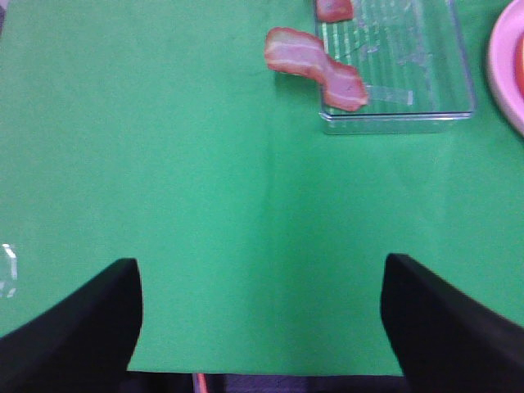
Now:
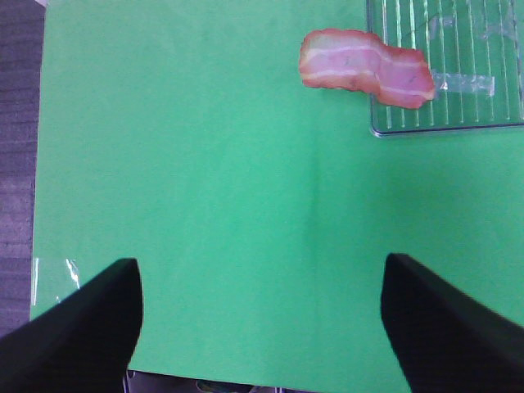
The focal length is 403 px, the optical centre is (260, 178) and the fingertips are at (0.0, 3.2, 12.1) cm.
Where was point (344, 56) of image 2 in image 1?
[300, 51]
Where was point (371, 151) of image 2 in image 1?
[319, 144]
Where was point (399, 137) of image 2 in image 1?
[343, 133]
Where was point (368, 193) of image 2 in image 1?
[317, 181]
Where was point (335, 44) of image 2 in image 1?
[292, 41]
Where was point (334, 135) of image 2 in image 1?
[286, 130]
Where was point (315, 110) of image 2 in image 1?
[269, 109]
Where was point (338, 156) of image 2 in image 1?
[290, 149]
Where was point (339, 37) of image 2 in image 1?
[296, 36]
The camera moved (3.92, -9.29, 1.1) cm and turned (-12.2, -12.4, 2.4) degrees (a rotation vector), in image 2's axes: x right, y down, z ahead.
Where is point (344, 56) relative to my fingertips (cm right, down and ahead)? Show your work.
Same point in image 1: (300, 51)
Lens distortion: small
Corrected for the turn = (300, 51) rotated by (12.2, 12.4, -2.4) degrees = (392, -65)
Parallax in y = -65 − 56 = -121 px
Pixels from centre = -65 − 178 = -243 px
Depth = (focal length × move down − pixels from centre × move ahead) ÷ parallax = (403 × (-9.29) − (-243) × 1.1) ÷ (-121) = (-3743.87 − (-267.3)) ÷ (-121) = -3476.57 ÷ (-121) = 28.7 cm
Right of the camera = (x − centre x) × depth ÷ focal length = (344 − 260) × 28.7 ÷ 403 = 6.0 cm
Down from the camera = (y − centre y) × depth ÷ focal length = (56 − 178) × 28.7 ÷ 403 = -8.7 cm
Offset = (right, down, depth) − fingertips = (6.0, -8.7, 28.7) − (0.0, 3.2, 12.1) = (6.0, -11.9, 16.6) cm
Between the fingers? no
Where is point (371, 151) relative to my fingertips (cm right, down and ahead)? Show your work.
Same point in image 1: (319, 144)
Lens distortion: small
Corrected for the turn = (319, 144) rotated by (12.2, 12.4, -2.4) degrees = (414, 45)
Parallax in y = 45 − 151 = -106 px
Pixels from centre = 45 − 178 = -133 px
Depth = (focal length × move down − pixels from centre × move ahead) ÷ parallax = (403 × (-9.29) − (-133) × 1.1) ÷ (-106) = (-3743.87 − (-146.3)) ÷ (-106) = -3597.57 ÷ (-106) = 33.9 cm
Right of the camera = (x − centre x) × depth ÷ focal length = (371 − 260) × 33.9 ÷ 403 = 9.3 cm
Down from the camera = (y − centre y) × depth ÷ focal length = (151 − 178) × 33.9 ÷ 403 = -2.3 cm
Offset = (right, down, depth) − fingertips = (9.3, -2.3, 33.9) − (0.0, 3.2, 12.1) = (9.3, -5.5, 21.8) cm
Between the fingers? no
